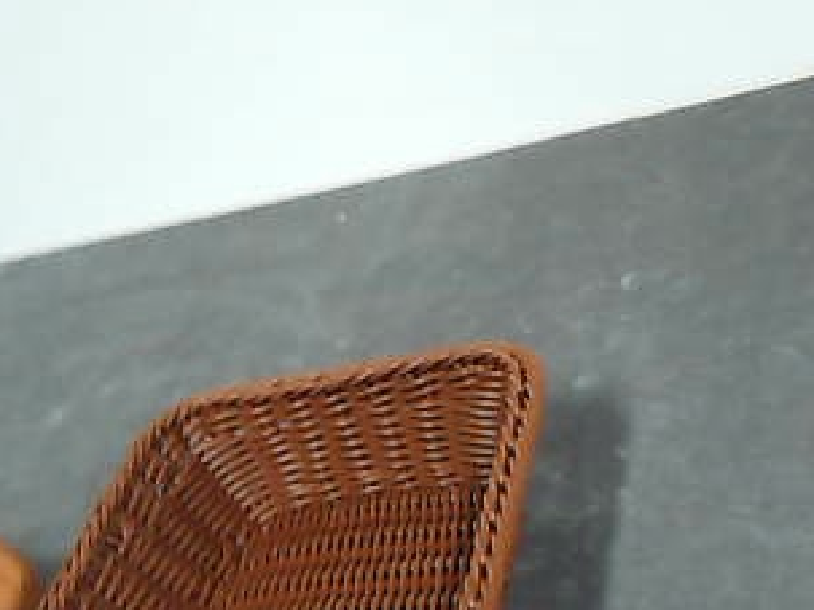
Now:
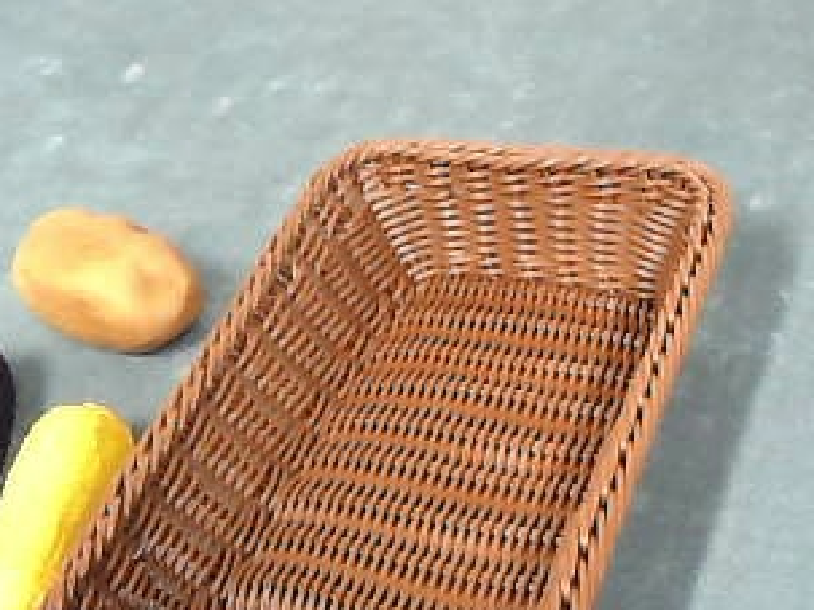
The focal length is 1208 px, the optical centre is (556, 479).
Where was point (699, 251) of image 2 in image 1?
[519, 415]
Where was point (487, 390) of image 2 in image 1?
[342, 605]
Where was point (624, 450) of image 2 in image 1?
[473, 608]
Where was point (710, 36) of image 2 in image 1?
[512, 259]
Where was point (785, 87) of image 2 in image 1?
[588, 284]
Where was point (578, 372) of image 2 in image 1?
[431, 566]
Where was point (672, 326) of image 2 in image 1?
[504, 485]
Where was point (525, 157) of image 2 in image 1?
[340, 376]
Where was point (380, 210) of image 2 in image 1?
[210, 461]
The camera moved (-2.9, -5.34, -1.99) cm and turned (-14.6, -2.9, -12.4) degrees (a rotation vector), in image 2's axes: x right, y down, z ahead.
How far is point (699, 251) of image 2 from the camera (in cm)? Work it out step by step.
In image 1: (519, 415)
Lens distortion: small
Corrected for the turn = (519, 415) rotated by (14.6, 2.9, 12.4) degrees = (629, 97)
Parallax in y = 97 - 251 = -154 px
Pixels from centre = 97 - 479 = -382 px
Depth = (focal length * move down - pixels from centre * move ahead) / parallax = (1208 * (-5.34) - (-382) * (-1.99)) / (-154) = (-6450.72 - 760.18) / (-154) = -7210.9 / (-154) = 46.8 cm
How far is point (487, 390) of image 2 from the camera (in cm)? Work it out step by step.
In image 1: (342, 605)
Lens distortion: small
Corrected for the turn = (342, 605) rotated by (14.6, 2.9, 12.4) degrees = (414, 255)
Parallax in y = 255 - 390 = -135 px
Pixels from centre = 255 - 479 = -224 px
Depth = (focal length * move down - pixels from centre * move ahead) / parallax = (1208 * (-5.34) - (-224) * (-1.99)) / (-135) = (-6450.72 - 445.76) / (-135) = -6896.48 / (-135) = 51.1 cm
